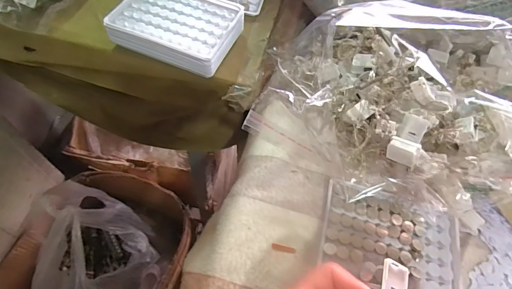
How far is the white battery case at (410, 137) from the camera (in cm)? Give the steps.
Edges: (416, 115), (398, 163)
Actual size ~ 4.6 cm
Apparent size = sqrt((416 - 398)**2 + (163 - 115)**2) = 51 px
Focal length ~ 340 px
Distance from the camera = focal length * actual size / apparent size = 340 * 4.6 / 51 = 30.7 cm
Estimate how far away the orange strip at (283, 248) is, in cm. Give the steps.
Edges: (271, 246), (296, 251)
Actual size ~ 2.3 cm
Apparent size = sqrt((296 - 271)**2 + (251 - 246)**2) = 25 px
Distance from the camera = focal length * actual size / apparent size = 340 * 2.3 / 25 = 31.3 cm
